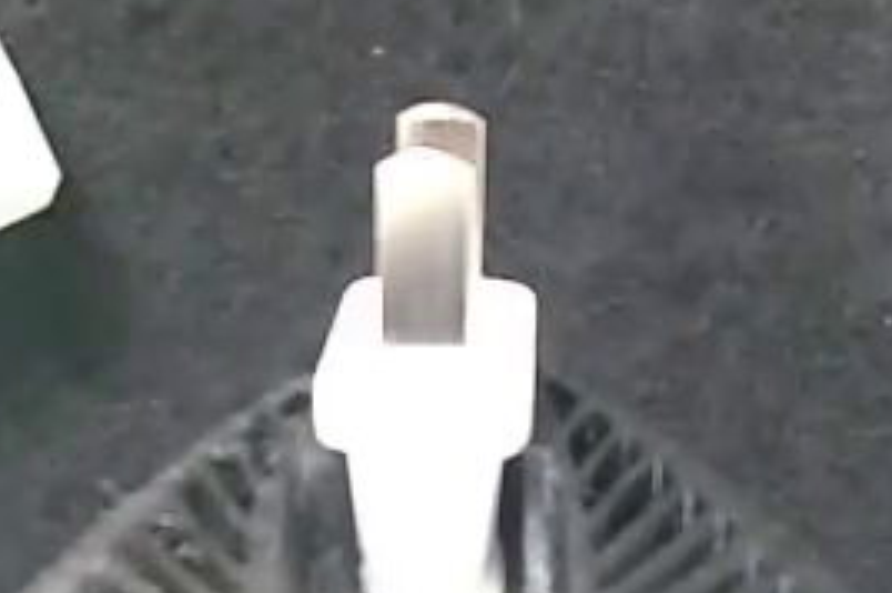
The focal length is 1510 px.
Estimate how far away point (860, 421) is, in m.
0.16
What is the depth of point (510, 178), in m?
0.15
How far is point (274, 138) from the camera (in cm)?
15.5
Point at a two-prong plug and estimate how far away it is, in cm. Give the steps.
Pixel: (431, 408)
Edge pixels: (317, 434), (508, 460)
Apparent span = √((508 − 317)² + (460 − 434)²) = 193 px
Actual span ≈ 1.5 cm
Distance from the camera = focal length × actual span / apparent span = 1510 × 1.5 / 193 = 11.7 cm
